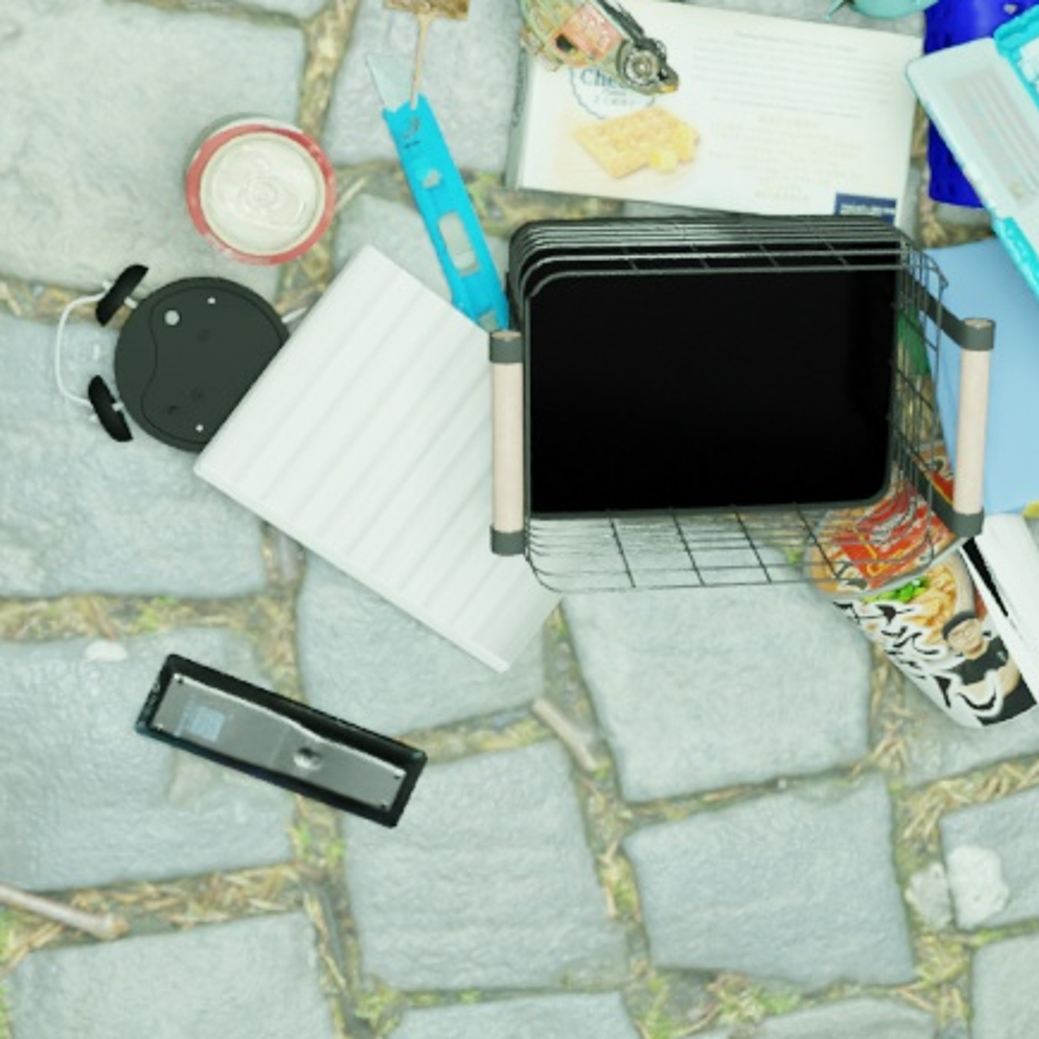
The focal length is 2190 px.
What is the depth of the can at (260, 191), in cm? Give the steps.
Edges: (184, 191), (336, 191)
Actual size ≈ 7.3 cm
Size in pixels = 336 − 184 = 152 px
Distance from the camera = focal length × actual size ÷ size in pixels = 2190 × 7.3 ÷ 152 = 105.2 cm
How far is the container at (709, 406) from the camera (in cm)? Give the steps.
Edges: (492, 403), (986, 403)
Actual size ≈ 24.6 cm
Size in pixels = 986 − 492 = 494 px
Distance from the camera = focal length × actual size ÷ size in pixels = 2190 × 24.6 ÷ 494 = 109.1 cm
